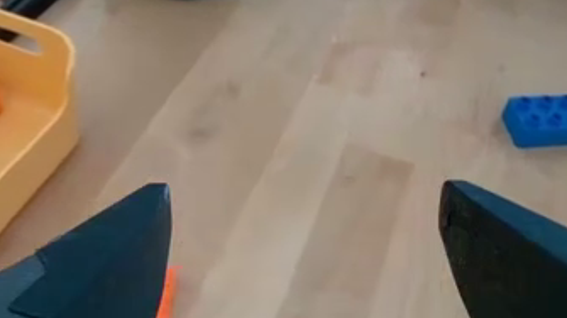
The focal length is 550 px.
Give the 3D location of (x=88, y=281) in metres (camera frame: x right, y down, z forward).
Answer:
(-0.025, 0.015, 0.069)

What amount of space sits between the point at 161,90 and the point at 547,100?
11.23 inches

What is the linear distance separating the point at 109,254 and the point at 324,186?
0.301m

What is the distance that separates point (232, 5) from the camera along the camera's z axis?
49.1cm

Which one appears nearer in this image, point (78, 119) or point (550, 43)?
point (78, 119)

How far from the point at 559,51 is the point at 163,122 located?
0.331 meters

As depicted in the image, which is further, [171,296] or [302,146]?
[302,146]

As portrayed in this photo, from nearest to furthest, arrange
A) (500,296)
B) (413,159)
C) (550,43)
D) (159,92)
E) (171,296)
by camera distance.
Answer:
1. (500,296)
2. (171,296)
3. (413,159)
4. (159,92)
5. (550,43)

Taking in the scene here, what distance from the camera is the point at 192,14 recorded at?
1.578 ft

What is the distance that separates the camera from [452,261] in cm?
10.4

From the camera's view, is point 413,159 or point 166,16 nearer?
point 413,159

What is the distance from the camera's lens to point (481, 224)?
0.302ft

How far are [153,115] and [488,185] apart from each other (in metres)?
0.242

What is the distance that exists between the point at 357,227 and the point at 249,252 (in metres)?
0.071

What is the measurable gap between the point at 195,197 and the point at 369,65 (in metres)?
0.183

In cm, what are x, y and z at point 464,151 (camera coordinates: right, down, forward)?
(12.7, -0.6, 39.5)

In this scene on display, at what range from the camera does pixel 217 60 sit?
0.446 meters

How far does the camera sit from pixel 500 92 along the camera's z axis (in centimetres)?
43.1

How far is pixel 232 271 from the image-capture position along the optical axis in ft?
1.089

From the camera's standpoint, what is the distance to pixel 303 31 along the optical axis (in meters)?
0.471

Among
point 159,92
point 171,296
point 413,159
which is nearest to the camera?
point 171,296

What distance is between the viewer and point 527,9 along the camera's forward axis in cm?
49.6

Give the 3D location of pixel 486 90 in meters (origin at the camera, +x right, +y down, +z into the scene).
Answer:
(0.158, -0.054, 0.432)
